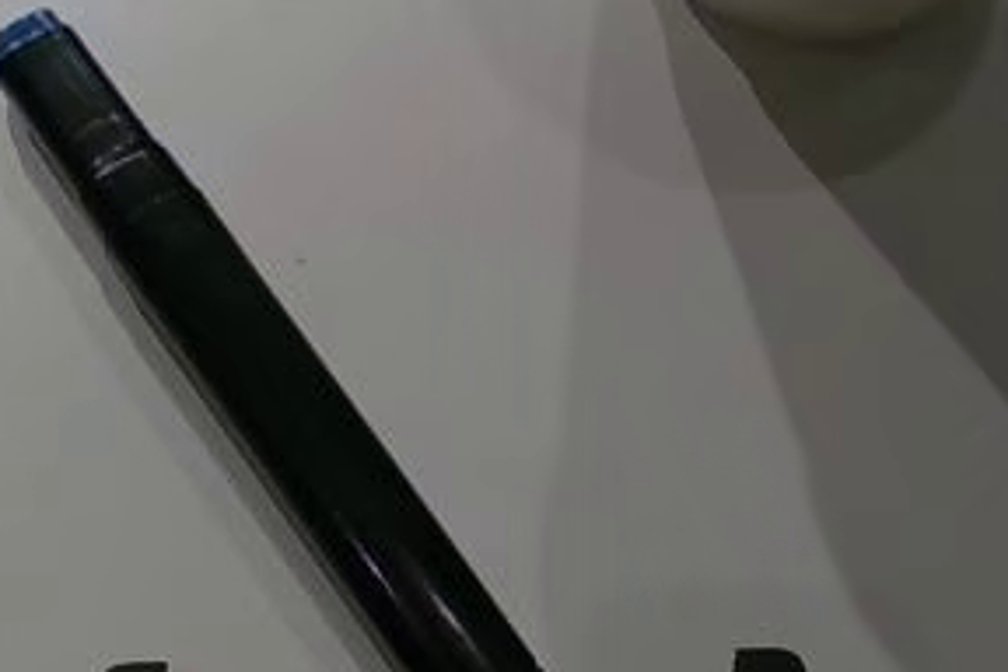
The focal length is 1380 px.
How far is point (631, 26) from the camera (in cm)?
24.1
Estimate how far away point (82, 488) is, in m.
0.212
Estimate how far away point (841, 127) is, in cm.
23.8
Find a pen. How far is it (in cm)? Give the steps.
Position in the image: (330, 467)
Edges: (295, 529), (393, 461)
Size in pixels = sqrt((393 - 295)^2 + (529 - 461)^2) = 119 px
Real size: about 1.7 cm
Distance from the camera = focal length * real size / size in pixels = 1380 * 1.7 / 119 = 19.7 cm
